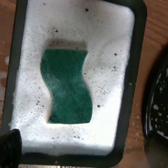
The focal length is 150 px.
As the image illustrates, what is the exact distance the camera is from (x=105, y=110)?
0.259 meters

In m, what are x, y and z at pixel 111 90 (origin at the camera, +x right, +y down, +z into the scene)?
(0.046, 0.011, 0.259)

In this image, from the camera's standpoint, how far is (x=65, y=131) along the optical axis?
24.8cm

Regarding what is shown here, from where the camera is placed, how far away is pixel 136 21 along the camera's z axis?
0.847ft

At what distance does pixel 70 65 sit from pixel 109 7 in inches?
4.65

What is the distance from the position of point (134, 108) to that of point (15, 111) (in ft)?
0.680

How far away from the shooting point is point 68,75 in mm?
227

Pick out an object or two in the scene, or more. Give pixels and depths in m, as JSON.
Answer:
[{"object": "small rectangular tray", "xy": [131, 93], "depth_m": 0.259}]

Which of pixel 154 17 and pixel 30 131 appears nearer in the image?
pixel 30 131

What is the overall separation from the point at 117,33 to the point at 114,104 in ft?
0.398

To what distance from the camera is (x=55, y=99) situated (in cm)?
22.7

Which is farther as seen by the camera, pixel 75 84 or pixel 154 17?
pixel 154 17

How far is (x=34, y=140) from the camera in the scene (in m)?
0.240

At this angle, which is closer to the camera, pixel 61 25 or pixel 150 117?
pixel 61 25

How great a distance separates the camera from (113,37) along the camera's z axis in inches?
10.02

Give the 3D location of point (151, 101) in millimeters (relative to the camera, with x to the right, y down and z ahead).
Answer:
(124, 32, 276)

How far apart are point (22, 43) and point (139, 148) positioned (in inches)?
10.92

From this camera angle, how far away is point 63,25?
0.239 m
